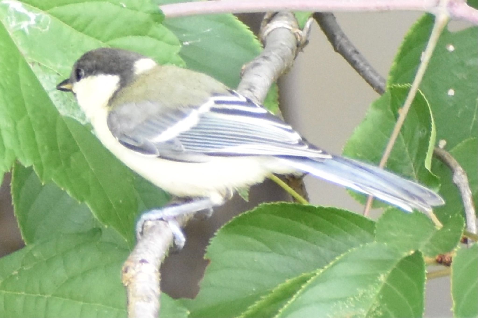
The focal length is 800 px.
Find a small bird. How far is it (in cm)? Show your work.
Pixel: (206, 136)
Edge pixels: (57, 88), (441, 202)
Apparent size = √((441 − 57)² + (202 − 88)²) = 401 px
Actual size ≈ 13.2 cm
Depth = focal length × actual size ÷ apparent size = 800 × 13.2 ÷ 401 = 26.3 cm
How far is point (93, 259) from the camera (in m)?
0.24
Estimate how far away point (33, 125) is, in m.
0.23
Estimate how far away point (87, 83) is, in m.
0.27
